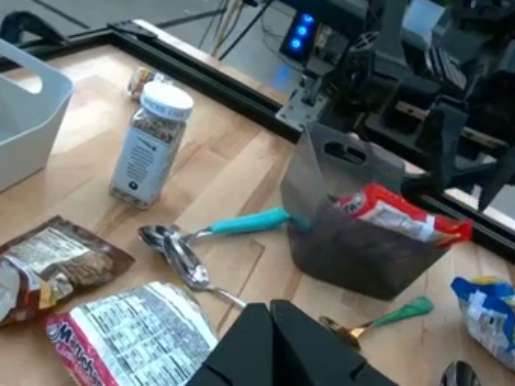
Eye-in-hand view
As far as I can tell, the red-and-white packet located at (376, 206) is 41.5 cm from the camera.
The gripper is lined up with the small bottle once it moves 6.4 cm to the left and 0.3 cm up.
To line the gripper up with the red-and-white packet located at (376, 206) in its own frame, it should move 12.0 cm to the right and 6.3 cm down.
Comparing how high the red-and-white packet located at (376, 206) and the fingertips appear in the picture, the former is higher.
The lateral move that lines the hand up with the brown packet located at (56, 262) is 12.9 cm to the left.
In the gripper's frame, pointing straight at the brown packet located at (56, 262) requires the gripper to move down.
